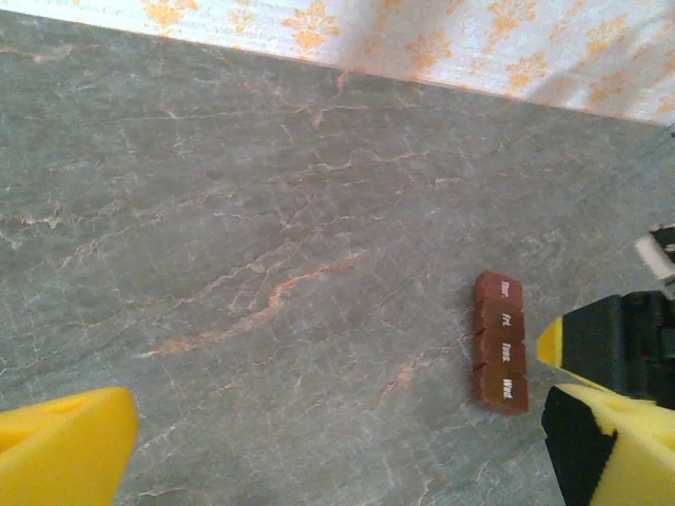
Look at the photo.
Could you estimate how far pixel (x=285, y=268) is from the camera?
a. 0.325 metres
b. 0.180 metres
a
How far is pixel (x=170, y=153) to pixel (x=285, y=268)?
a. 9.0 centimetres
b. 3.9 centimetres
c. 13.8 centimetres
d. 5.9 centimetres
c
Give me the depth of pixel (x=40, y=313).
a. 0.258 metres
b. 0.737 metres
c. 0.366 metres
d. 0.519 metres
a
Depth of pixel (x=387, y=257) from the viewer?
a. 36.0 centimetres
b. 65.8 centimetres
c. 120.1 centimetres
a
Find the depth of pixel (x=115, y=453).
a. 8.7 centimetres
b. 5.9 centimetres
a
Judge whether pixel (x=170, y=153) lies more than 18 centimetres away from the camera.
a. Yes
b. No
a
